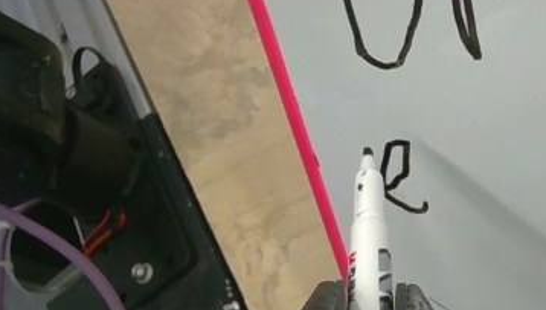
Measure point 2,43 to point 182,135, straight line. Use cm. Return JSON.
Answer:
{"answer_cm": 13.6}
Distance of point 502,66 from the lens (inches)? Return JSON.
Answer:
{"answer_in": 7.3}
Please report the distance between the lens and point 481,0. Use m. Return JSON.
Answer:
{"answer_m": 0.180}
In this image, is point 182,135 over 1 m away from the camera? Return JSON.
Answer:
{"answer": false}
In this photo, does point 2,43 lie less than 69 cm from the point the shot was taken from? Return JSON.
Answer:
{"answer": true}
